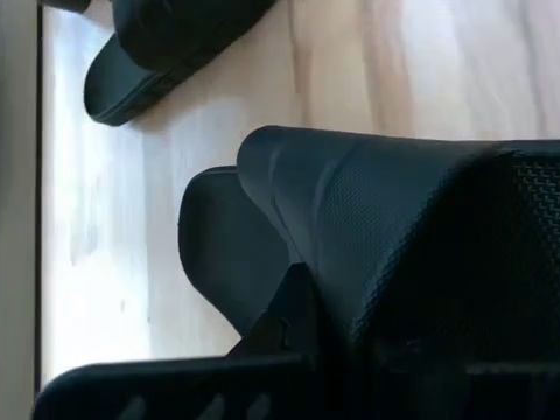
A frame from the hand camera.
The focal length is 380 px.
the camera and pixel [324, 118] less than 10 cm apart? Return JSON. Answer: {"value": false}
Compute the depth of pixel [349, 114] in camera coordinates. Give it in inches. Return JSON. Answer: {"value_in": 8.0}
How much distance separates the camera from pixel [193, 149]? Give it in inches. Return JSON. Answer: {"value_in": 11.8}
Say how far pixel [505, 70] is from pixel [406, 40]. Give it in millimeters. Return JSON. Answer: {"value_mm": 51}
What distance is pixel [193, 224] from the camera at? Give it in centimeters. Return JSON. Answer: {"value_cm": 25.6}
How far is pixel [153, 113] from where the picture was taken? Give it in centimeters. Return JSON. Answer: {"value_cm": 34.5}
